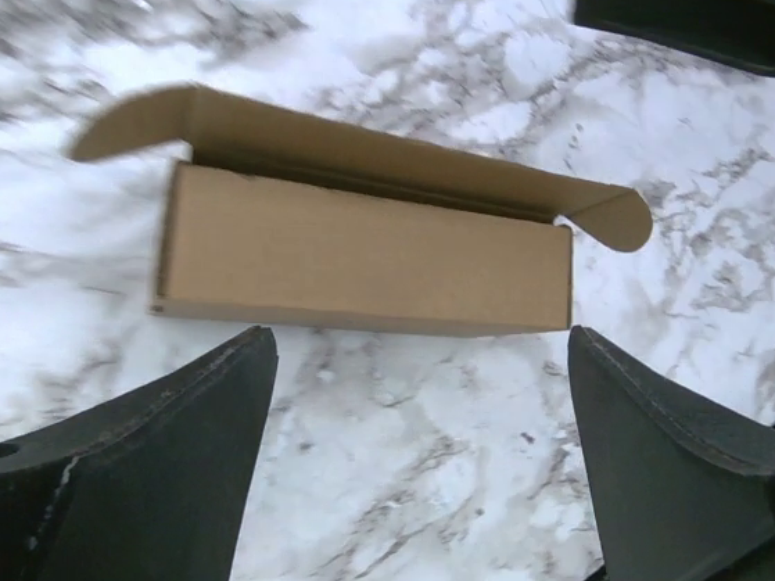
Query: Along the line the hand is pointing, how far ahead of the fingertips does the box at (343, 228) lie? Measure in m.
Result: 0.082
Query: Must the end effector translate rightward to align with the box at (343, 228)? Answer yes or no.
Result: no
